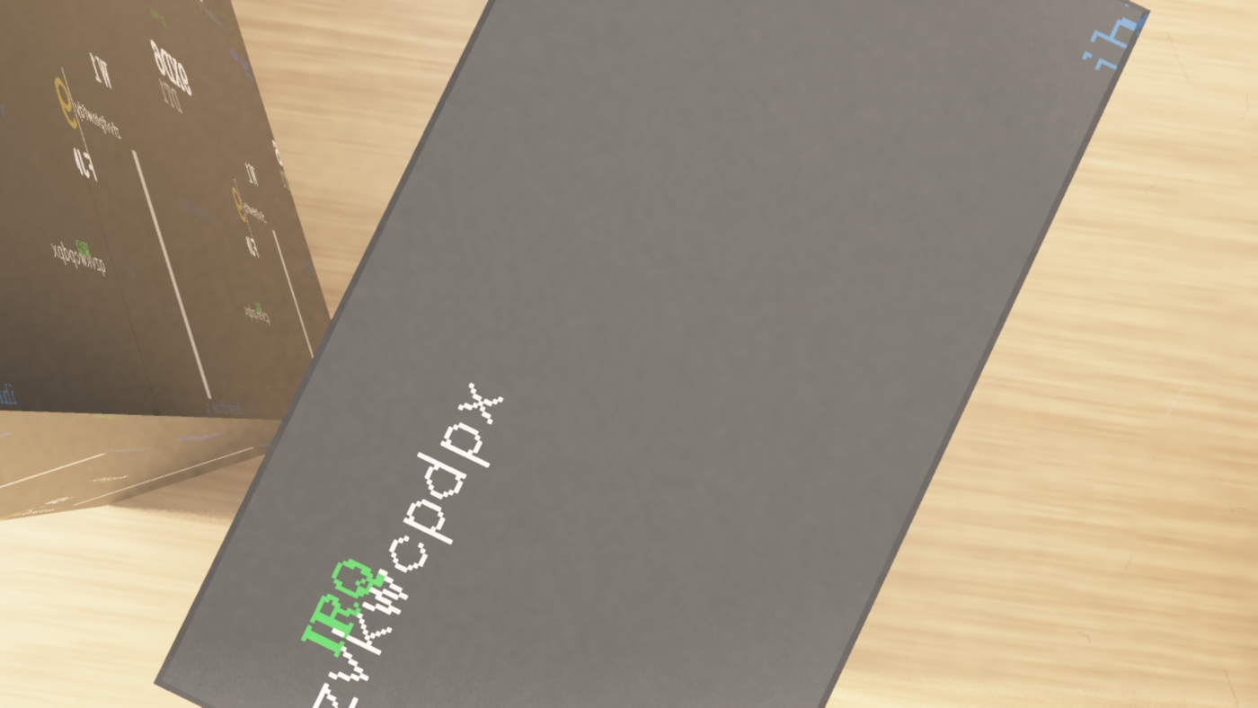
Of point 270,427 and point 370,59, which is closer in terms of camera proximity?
point 270,427

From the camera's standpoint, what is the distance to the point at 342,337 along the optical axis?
138 millimetres

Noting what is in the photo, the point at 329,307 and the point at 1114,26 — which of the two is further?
the point at 329,307

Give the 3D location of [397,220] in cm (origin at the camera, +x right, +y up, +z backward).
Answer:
(-2.1, 1.2, -13.9)

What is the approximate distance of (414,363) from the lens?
5.43 inches

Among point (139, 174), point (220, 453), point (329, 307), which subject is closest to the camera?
point (139, 174)

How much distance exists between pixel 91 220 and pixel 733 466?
87mm

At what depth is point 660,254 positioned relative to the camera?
13.9 cm

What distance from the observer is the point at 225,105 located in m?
0.281

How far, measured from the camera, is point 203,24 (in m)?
0.285

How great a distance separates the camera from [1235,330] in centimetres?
32.1

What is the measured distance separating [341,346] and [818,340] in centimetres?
4.3

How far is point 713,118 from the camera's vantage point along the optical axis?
13.9 centimetres

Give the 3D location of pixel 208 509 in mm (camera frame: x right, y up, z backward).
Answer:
(-89, -33, -319)

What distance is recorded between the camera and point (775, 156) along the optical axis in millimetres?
139

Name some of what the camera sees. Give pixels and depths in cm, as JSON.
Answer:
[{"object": "box", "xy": [652, 355], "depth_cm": 13.8}]

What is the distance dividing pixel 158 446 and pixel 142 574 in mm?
108

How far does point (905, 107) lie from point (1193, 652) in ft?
0.718
